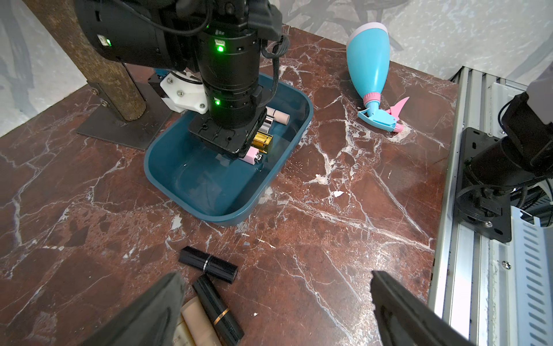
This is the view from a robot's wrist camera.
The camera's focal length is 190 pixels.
Q: I need the approach-axis distance from the fingertips to the beige tube at [196, 320].
A: 6.0 centimetres
Q: Would a move to the left bring the gripper in line with the beige tube at [196, 320]?
A: yes
Q: Looking at the wrist feed, should the fingers be moved up or down to point at the beige tube at [196, 320]?
A: down
